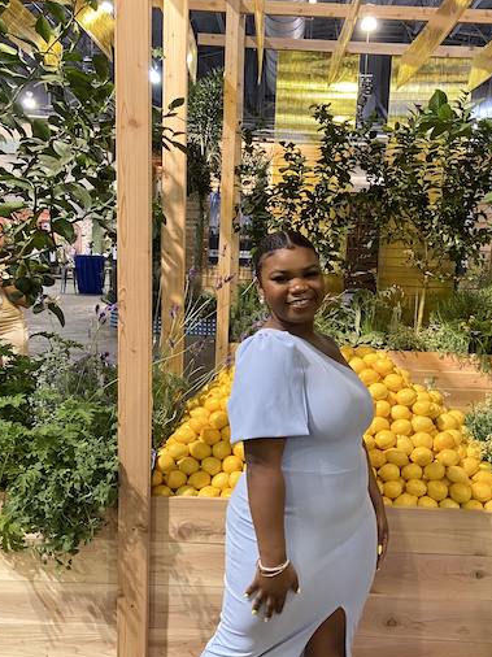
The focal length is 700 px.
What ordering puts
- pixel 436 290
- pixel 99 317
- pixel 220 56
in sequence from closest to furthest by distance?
1. pixel 99 317
2. pixel 436 290
3. pixel 220 56

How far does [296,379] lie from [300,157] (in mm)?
5628

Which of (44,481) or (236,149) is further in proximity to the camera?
(236,149)

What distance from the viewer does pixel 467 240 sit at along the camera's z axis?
19.5ft

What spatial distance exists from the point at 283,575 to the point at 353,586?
273 millimetres

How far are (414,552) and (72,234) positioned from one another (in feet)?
4.57

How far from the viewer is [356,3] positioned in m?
4.13

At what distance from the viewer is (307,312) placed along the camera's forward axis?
162 cm

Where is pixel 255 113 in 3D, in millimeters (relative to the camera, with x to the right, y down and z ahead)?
(202, -4505, 15053)

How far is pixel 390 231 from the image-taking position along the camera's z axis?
21.7 ft

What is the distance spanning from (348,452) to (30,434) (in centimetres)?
96

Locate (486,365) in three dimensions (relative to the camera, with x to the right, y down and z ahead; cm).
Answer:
(180, 28, 517)

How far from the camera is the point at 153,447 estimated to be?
2.44 meters

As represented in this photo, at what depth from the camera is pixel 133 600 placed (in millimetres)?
2044

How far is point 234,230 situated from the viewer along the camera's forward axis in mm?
5670

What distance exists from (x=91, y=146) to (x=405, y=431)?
1322 millimetres

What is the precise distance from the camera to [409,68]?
207 inches

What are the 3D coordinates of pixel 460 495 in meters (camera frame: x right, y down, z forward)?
(0.65, 0.50, 2.06)

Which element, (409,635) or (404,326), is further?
(404,326)

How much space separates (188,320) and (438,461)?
1.60 meters

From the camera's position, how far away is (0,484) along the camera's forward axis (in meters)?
2.07

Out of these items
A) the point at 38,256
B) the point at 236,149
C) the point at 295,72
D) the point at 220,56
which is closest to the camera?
the point at 38,256
